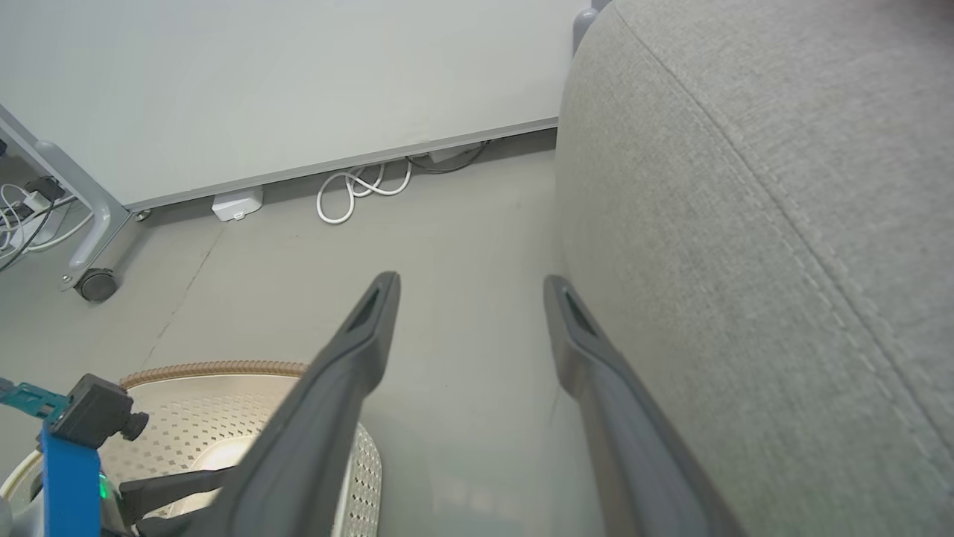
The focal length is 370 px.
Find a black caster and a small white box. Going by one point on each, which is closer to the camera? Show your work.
Black caster: pixel (95, 284), depth ≈ 64.9 cm
Small white box: pixel (237, 203), depth ≈ 74.7 cm
Comparison: 64.9 < 74.7
Closer to the camera: black caster
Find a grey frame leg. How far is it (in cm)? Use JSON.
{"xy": [93, 239], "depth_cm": 66.8}
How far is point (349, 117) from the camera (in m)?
0.63
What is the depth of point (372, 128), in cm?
64.4
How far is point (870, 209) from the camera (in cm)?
10.3
